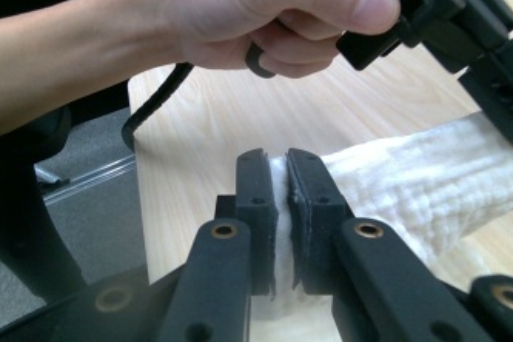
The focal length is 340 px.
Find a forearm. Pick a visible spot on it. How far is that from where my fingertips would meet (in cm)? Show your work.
Where the fingertips would meet: at (272, 176), depth: about 11.2 cm
Forearm: at (11, 67), depth: about 21.0 cm
Forward = object depth - fingertip depth = 21.0 - 11.2 = 9.8 cm
Right of the fingertips: about -15.7 cm
Down from the fingertips: about -6.3 cm
Total distance = sqrt(forward^2 + right^2 + down^2) = sqrt(9.8^2 + (-15.7)^2 + (-6.3)^2) = 19.6 cm
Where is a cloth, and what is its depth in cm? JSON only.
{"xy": [433, 181], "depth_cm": 11.7}
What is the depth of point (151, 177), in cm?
28.3
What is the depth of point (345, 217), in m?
0.078
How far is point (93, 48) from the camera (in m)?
0.196
